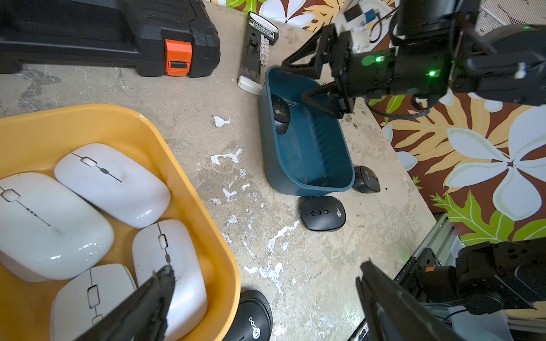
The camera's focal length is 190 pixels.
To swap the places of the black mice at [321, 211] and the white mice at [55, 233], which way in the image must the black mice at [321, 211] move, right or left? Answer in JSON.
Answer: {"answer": "left"}
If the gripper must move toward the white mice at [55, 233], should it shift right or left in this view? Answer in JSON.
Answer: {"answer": "left"}
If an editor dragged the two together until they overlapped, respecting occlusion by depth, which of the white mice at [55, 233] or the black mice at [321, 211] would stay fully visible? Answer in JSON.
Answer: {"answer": "the white mice"}
